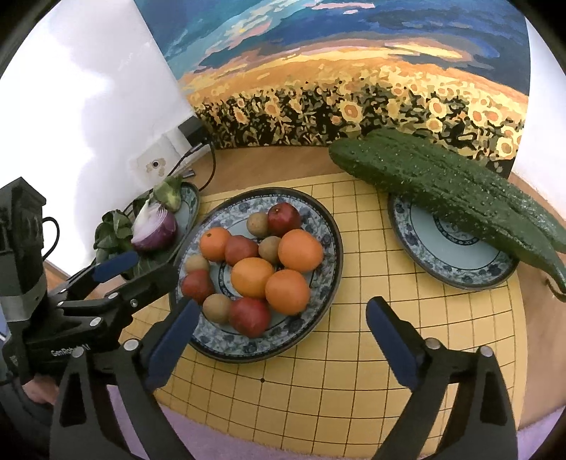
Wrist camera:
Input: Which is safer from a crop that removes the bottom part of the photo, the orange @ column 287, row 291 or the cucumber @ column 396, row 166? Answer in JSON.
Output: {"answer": "the cucumber"}
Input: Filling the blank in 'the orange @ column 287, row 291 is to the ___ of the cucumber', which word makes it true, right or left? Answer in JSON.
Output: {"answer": "left"}
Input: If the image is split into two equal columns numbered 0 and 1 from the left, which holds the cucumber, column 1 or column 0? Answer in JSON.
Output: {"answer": "column 1"}
